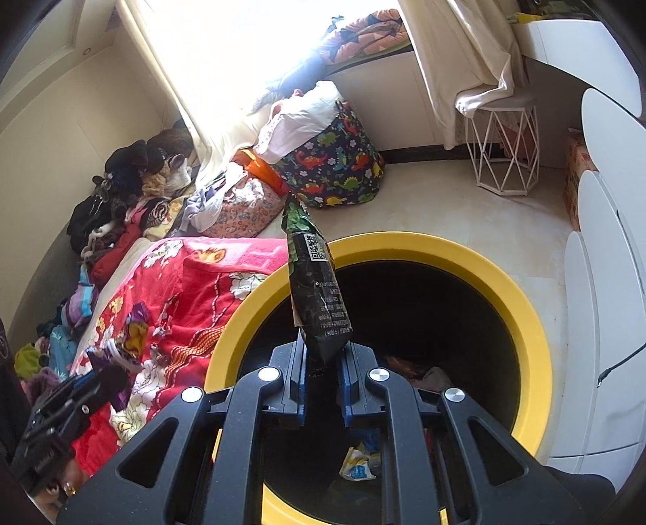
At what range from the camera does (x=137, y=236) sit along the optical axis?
1.404 meters

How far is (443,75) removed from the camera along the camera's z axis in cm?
70.1

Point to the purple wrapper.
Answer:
(131, 335)

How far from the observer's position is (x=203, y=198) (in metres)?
1.320

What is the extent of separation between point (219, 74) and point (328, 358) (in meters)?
2.038

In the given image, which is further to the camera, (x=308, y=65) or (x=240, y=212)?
(x=240, y=212)

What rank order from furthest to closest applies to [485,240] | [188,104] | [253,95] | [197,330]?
[253,95] → [188,104] → [485,240] → [197,330]

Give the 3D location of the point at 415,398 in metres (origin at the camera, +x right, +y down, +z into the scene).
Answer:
(0.028, 0.040, 0.063)

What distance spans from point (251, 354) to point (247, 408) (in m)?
0.165

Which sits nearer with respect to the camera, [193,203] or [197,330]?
[197,330]

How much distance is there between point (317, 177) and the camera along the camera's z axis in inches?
44.99

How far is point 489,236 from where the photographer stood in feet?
2.511

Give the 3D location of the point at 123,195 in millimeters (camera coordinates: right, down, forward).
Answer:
(-1424, -500, 1306)

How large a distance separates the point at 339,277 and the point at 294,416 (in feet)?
0.617

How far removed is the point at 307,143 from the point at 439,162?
0.737 meters

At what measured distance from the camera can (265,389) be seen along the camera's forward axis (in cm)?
7.2

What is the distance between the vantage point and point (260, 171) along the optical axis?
5.040ft

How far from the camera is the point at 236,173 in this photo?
1437 millimetres
